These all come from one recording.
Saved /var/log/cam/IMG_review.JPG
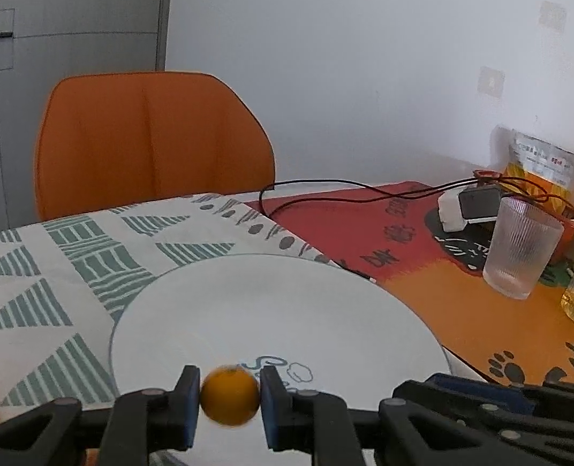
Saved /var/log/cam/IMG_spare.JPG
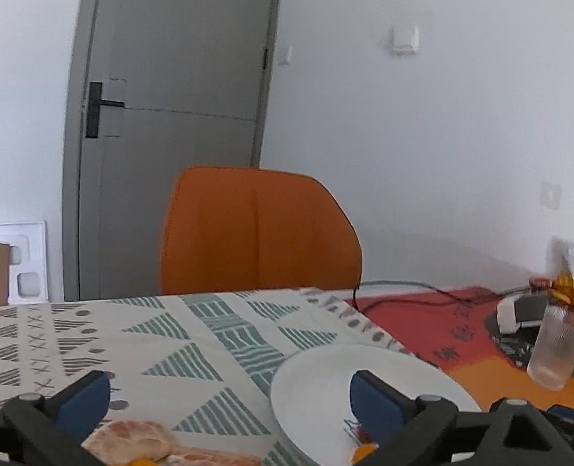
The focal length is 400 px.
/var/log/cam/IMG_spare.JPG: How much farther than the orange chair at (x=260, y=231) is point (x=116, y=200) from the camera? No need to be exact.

By about 677 mm.

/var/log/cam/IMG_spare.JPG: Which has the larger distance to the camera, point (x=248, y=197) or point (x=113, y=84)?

Point (x=113, y=84) is deeper.

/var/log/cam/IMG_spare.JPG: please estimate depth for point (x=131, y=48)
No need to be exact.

Roughly 1429 mm.

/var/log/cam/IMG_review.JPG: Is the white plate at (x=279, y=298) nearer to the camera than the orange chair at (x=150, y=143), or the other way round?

Should be the white plate.

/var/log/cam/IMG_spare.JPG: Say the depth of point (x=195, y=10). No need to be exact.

Somewhere near 1519 mm.

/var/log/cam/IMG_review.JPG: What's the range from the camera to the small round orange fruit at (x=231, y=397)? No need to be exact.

121 mm.

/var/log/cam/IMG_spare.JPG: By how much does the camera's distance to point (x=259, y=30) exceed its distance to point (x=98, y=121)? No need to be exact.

Close to 258 mm.

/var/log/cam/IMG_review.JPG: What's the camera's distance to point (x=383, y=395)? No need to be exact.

Point (x=383, y=395) sits about 230 mm away.

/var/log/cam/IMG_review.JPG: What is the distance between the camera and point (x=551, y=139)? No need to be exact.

605 mm or so.

